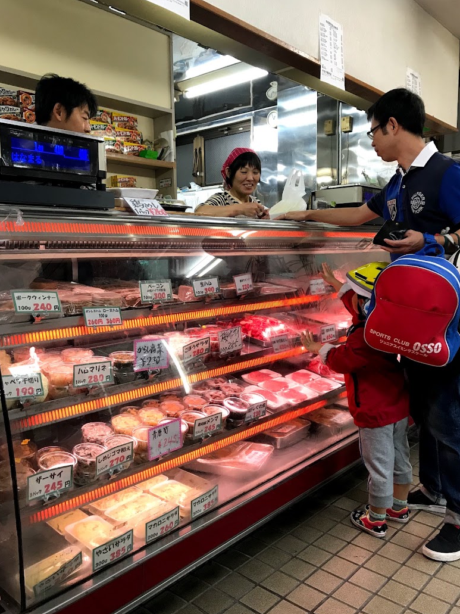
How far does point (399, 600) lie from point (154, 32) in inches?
241

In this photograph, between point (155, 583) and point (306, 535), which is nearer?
point (155, 583)

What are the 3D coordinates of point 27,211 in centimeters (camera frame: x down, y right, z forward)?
(-32, -68, 158)

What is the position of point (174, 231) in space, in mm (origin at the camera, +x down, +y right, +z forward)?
(-338, -249, 2136)

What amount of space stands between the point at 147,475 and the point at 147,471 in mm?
15

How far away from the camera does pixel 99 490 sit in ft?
6.14

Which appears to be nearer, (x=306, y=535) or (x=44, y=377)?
(x=44, y=377)

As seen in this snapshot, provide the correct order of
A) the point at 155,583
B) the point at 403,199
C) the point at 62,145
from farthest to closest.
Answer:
the point at 403,199 > the point at 155,583 > the point at 62,145

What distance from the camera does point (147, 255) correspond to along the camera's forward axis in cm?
218

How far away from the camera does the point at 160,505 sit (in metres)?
2.18

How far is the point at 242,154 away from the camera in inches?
142

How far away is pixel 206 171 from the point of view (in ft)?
27.0

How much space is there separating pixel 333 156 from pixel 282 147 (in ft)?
2.04

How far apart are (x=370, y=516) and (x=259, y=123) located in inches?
234

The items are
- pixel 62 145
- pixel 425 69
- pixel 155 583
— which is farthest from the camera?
pixel 425 69

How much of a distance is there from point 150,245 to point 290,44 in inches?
75.3

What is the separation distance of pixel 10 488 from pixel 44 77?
223 centimetres

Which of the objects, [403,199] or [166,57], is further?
[166,57]

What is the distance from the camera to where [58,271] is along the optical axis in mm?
1986

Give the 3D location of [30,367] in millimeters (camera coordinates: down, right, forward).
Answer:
(225, -740, 1757)

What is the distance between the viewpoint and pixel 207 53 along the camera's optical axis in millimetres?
6858

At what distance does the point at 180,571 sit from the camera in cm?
205

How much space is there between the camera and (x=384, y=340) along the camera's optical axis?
228 centimetres
